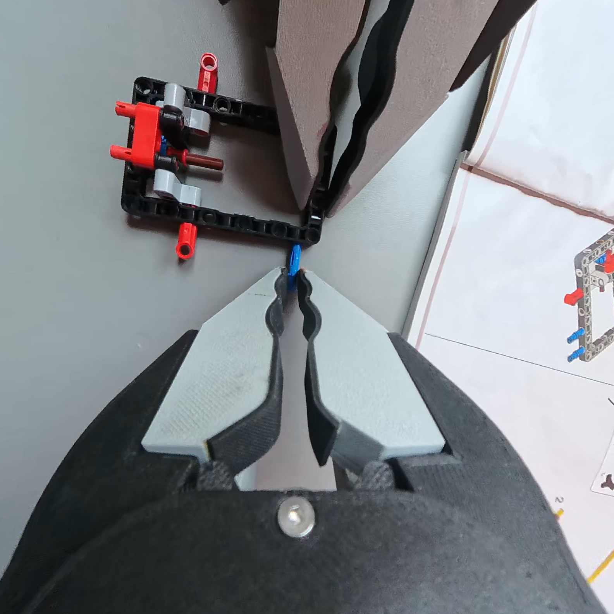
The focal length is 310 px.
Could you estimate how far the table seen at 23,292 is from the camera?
About 0.135 meters.
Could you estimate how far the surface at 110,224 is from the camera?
About 0.138 meters.
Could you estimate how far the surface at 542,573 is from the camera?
About 0.049 meters.
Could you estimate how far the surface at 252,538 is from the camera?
About 0.047 meters.
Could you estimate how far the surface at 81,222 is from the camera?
About 0.136 meters.
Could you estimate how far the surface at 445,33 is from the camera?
About 0.094 meters.
